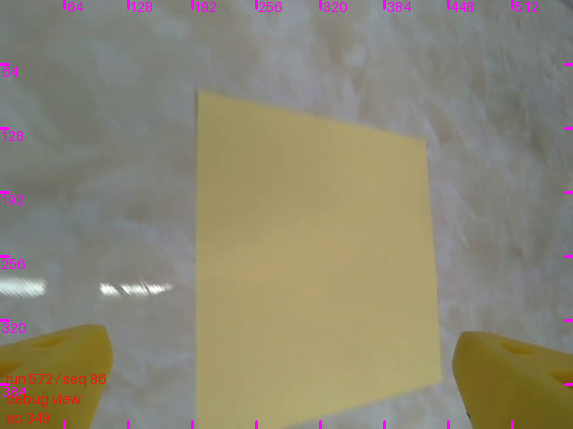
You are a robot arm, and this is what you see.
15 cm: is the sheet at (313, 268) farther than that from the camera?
Yes.
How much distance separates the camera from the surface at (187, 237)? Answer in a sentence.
I'd estimate 18.3 cm.
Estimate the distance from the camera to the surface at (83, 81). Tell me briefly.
About 16.7 cm from the camera.
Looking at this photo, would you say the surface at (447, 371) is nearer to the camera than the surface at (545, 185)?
Yes.
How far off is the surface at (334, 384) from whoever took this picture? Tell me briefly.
21.8 cm or so.
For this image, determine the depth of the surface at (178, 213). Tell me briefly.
About 18.2 cm.
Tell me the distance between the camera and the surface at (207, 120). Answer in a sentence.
I'd say 19.5 cm.
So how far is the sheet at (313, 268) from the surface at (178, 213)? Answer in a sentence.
It comes to 8.9 cm.
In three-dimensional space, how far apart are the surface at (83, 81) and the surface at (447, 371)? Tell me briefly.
30.8 cm or so.
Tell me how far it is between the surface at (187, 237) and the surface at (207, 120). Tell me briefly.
Somewhere around 6.5 cm.
